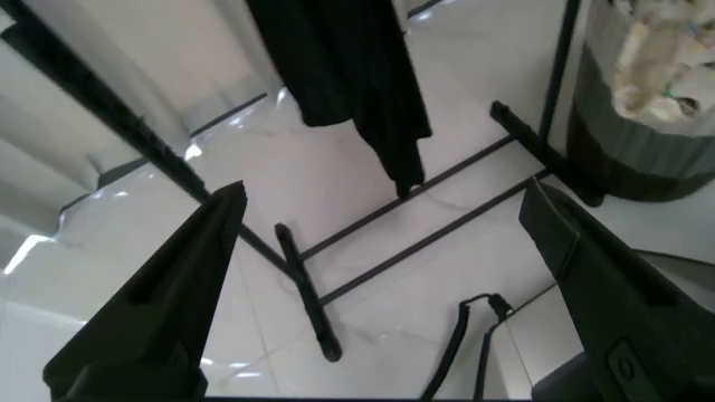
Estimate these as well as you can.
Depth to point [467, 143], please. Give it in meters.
1.055 m
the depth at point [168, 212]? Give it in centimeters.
121.7 cm
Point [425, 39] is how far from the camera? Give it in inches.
52.4 in
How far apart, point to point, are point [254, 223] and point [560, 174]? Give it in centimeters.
85.0 cm
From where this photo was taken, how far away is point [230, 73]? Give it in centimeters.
126.6 cm
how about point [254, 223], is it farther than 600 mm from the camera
Yes
